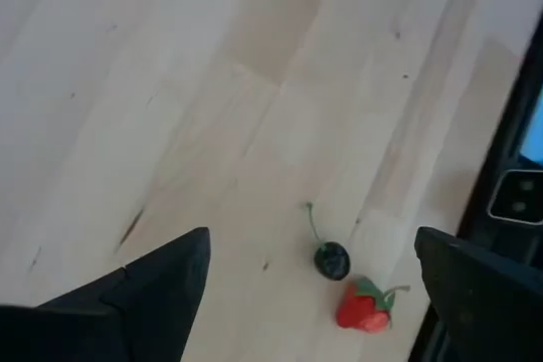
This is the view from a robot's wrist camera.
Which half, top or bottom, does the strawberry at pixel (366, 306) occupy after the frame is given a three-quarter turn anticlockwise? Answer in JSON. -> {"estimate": "bottom"}
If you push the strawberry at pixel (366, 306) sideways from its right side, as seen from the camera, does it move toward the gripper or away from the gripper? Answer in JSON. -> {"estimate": "toward the gripper"}
